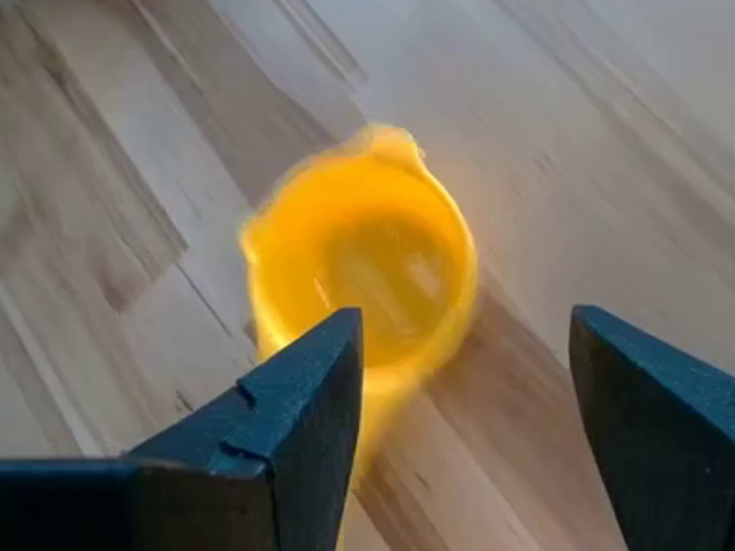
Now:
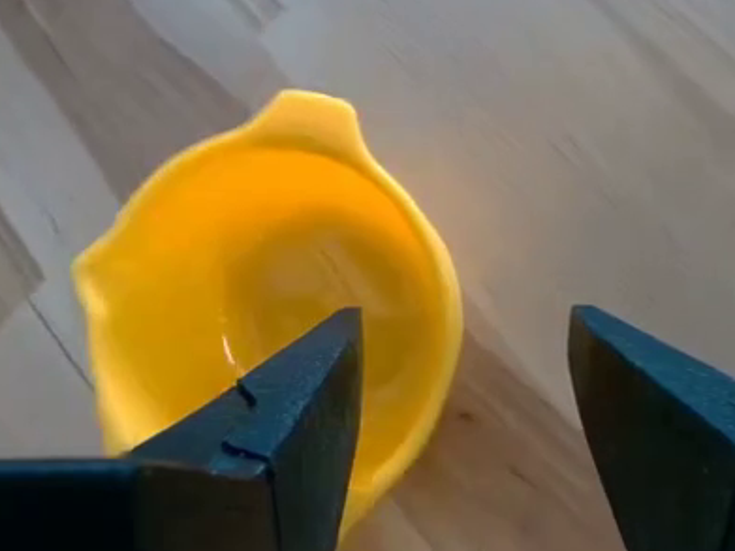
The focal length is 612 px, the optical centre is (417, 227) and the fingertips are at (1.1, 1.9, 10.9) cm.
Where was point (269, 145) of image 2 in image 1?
[362, 161]
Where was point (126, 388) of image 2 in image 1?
[272, 316]
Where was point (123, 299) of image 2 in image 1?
[269, 259]
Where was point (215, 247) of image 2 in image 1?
[323, 229]
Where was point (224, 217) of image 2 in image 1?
[327, 207]
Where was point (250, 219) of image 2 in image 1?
[342, 209]
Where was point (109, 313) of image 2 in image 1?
[261, 267]
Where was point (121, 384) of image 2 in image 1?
[269, 313]
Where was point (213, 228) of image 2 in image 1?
[322, 216]
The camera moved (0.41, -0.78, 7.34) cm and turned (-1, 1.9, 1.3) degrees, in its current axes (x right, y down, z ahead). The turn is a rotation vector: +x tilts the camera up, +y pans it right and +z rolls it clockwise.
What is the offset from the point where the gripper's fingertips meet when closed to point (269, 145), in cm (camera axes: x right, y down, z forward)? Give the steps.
Same point in image 1: (362, 161)
Lens distortion: small
Corrected for the turn = (362, 161) rotated by (1, -1.9, -1.3) degrees = (340, 151)
Disparity in x = 340 - 269 = 71 px
Pixels from centre = 340 - 417 = -77 px
Depth = (focal length * move right - pixels from centre * move ahead) / disparity = (612 * 0.41 - (-77) * 7.34) / 71 = (250.92 - (-565.18)) / 71 = 816.1 / 71 = 11.5 cm
Right of the camera = (x - centre x) * depth / focal length = (269 - 417) * 11.5 / 612 = -2.8 cm
Down from the camera = (y - centre y) * depth / focal length = (145 - 227) * 11.5 / 612 = -1.5 cm
Offset = (right, down, depth) - fingertips = (-2.8, -1.5, 11.5) - (1.1, 1.9, 10.9) = (-3.9, -3.4, 0.6) cm
If I closed now, would that point be between the fingertips? no
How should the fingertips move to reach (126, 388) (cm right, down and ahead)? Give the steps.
Same point in image 1: (272, 316)
Lens distortion: small
Corrected for the turn = (272, 316) rotated by (1, -1.9, -1.3) degrees = (253, 309)
Disparity in x = 253 - 126 = 127 px
Pixels from centre = 253 - 417 = -164 px
Depth = (focal length * move right - pixels from centre * move ahead) / disparity = (612 * 0.41 - (-164) * 7.34) / 127 = (250.92 - (-1203.76)) / 127 = 1454.68 / 127 = 11.5 cm
Right of the camera = (x - centre x) * depth / focal length = (126 - 417) * 11.5 / 612 = -5.5 cm
Down from the camera = (y - centre y) * depth / focal length = (388 - 227) * 11.5 / 612 = 3.0 cm
Offset = (right, down, depth) - fingertips = (-5.5, 3.0, 11.5) - (1.1, 1.9, 10.9) = (-6.6, 1.1, 0.6) cm
If I closed now, would that point be between the fingertips? no
